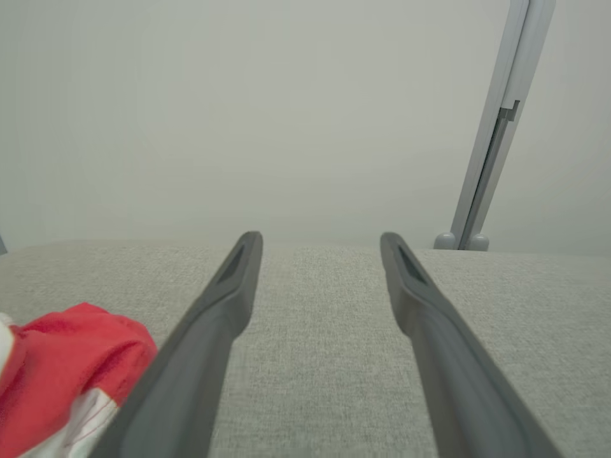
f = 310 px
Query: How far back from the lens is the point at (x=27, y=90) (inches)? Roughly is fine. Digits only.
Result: 21
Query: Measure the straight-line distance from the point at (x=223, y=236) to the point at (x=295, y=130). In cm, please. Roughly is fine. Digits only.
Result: 26
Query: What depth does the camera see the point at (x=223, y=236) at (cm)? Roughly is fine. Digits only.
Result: 65
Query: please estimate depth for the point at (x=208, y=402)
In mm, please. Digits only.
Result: 66
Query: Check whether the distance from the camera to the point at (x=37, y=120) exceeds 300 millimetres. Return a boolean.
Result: true
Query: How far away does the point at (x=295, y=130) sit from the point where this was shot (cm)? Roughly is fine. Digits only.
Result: 54
